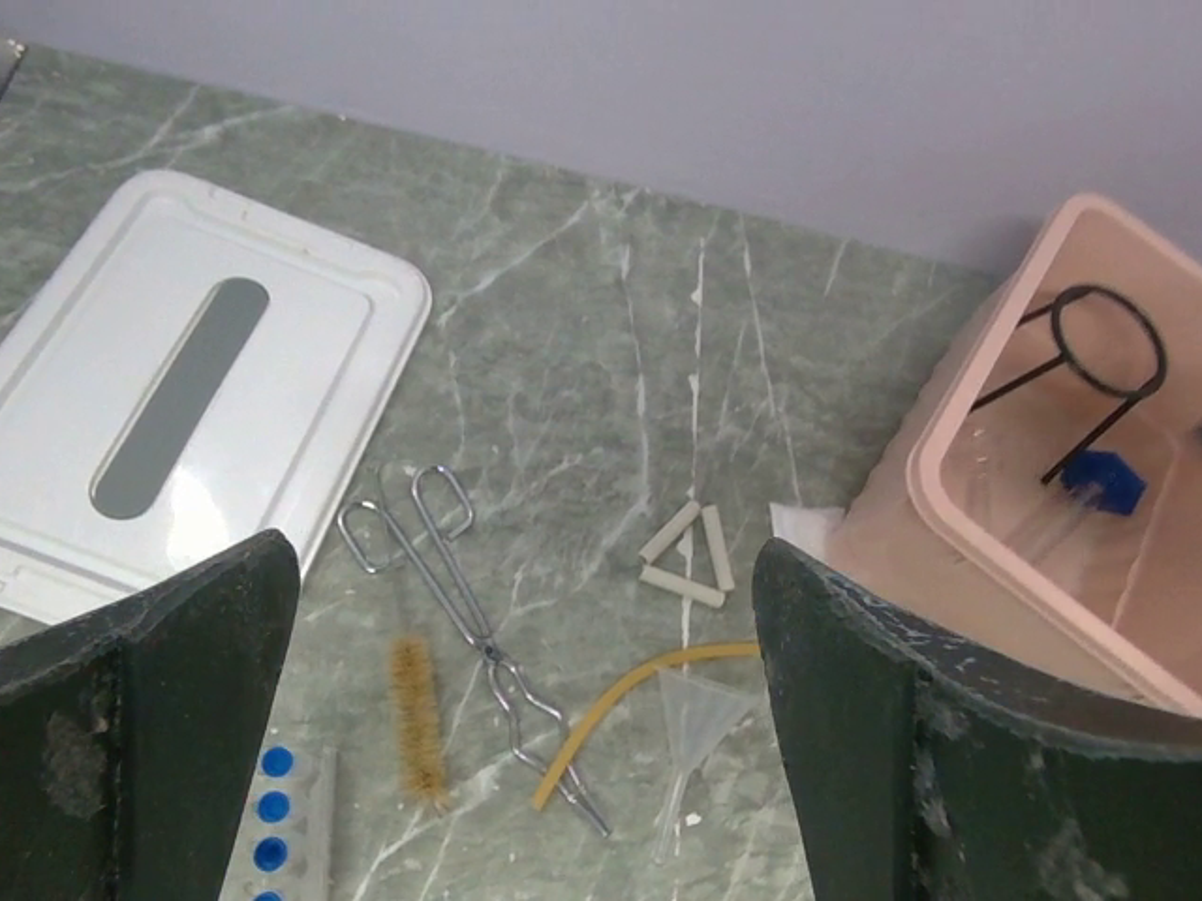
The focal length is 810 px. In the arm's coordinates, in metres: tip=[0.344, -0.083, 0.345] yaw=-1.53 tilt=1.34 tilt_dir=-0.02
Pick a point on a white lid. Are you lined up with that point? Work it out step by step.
White lid: at (156, 430)
Spot straight below the gripper: (404, 743)
Error right in the image ≈ -0.157 m
Error up in the image ≈ 0.165 m
Image right, in the arm's axes = (cos(yaw), sin(yaw)) = (cos(-1.53), sin(-1.53)) = (0.041, -0.999)
Image up, in the arm's axes = (-sin(yaw), cos(yaw)) = (0.999, 0.041)
Move = error right × image right + error up × image up = -0.157 × (0.041, -0.999) + 0.165 × (0.999, 0.041) = (0.158, 0.164) m
Target = tip + move = (0.344, -0.083) + (0.158, 0.164) = (0.502, 0.081) m
Distance to move = √(0.158² + 0.164²) = 0.228 m
Lined up (within 0.02 m)? 0.228 ≥ 0.02, so no
